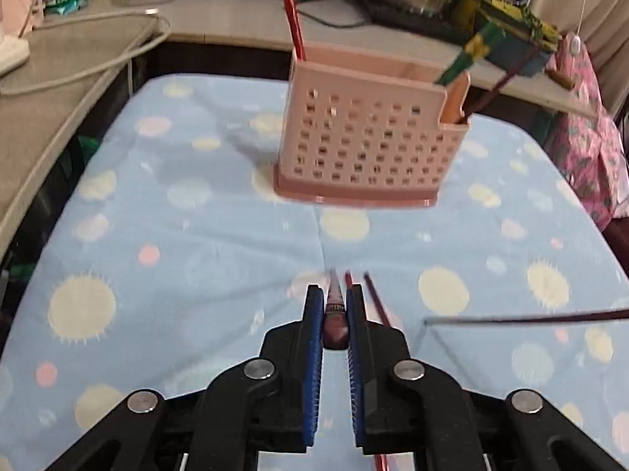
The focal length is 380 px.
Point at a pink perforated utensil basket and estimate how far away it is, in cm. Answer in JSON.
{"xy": [365, 136], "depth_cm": 34.8}
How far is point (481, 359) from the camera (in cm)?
28.8
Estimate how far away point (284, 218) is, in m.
0.365
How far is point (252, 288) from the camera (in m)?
0.300
